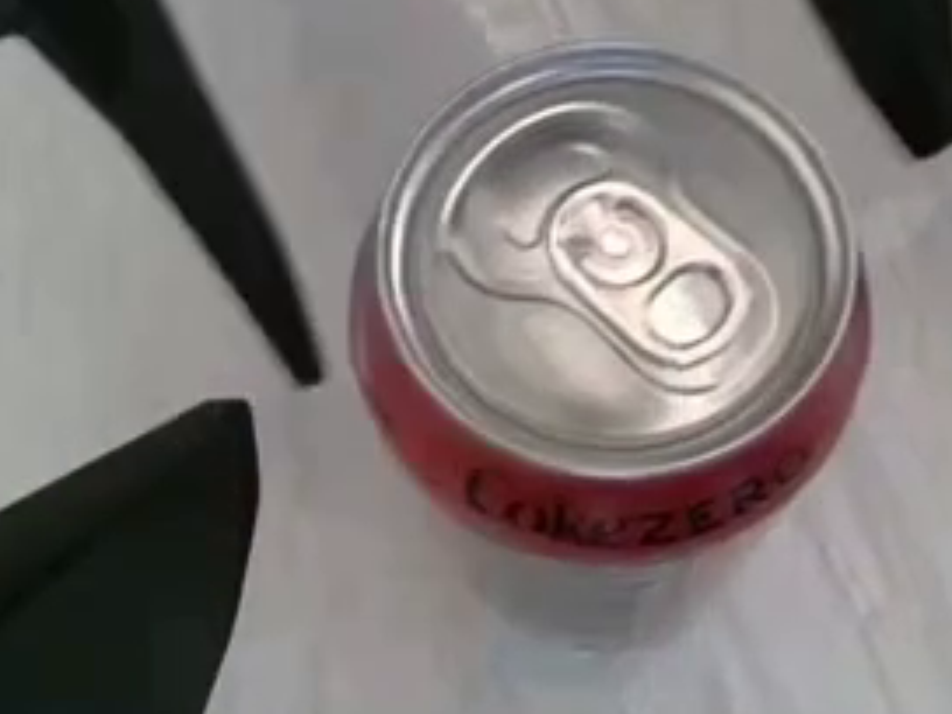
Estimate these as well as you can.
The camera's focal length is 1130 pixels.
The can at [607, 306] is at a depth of 126 mm.
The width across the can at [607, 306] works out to 59 mm.
